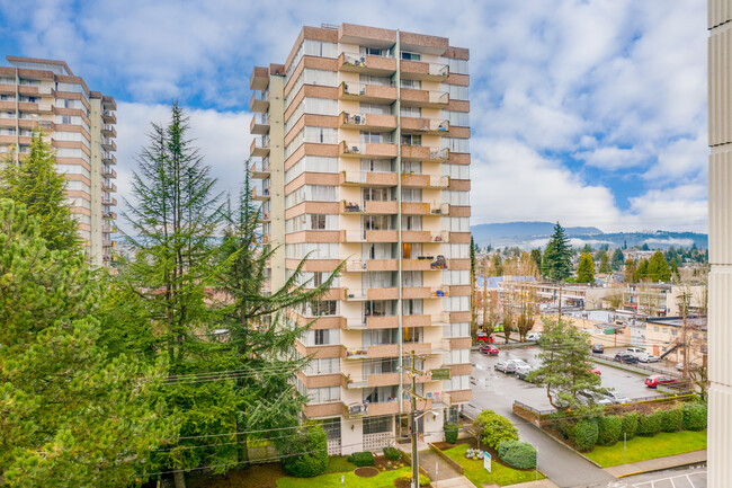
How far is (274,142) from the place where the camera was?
33.5 metres

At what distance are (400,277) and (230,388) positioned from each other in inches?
484

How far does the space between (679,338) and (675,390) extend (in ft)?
36.9

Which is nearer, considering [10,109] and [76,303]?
[76,303]

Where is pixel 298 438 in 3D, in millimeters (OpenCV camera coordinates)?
(-3487, 10137, 23344)

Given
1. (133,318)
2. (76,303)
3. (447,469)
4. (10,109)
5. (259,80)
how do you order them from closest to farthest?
(76,303) < (133,318) < (447,469) < (259,80) < (10,109)

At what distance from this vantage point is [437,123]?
1135 inches

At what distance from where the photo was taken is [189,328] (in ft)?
63.5

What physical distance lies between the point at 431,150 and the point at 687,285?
32.3 meters

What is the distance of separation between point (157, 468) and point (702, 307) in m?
47.0

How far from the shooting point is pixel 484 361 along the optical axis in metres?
48.2

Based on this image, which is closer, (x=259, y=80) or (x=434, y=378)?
(x=434, y=378)

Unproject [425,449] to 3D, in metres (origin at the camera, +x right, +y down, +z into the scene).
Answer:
(3.62, 12.55, 27.47)

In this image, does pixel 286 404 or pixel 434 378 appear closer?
pixel 286 404

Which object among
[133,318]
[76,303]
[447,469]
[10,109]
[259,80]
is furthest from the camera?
[10,109]

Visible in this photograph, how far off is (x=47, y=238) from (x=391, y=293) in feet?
60.4

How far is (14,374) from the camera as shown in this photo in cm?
1004

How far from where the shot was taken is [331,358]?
90.0 feet

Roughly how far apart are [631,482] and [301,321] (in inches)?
806

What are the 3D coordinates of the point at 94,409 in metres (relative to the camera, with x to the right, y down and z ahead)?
(-6.95, 4.23, 11.46)

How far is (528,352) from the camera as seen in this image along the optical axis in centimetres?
5278

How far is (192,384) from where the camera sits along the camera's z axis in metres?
18.4

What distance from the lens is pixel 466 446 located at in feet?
90.3
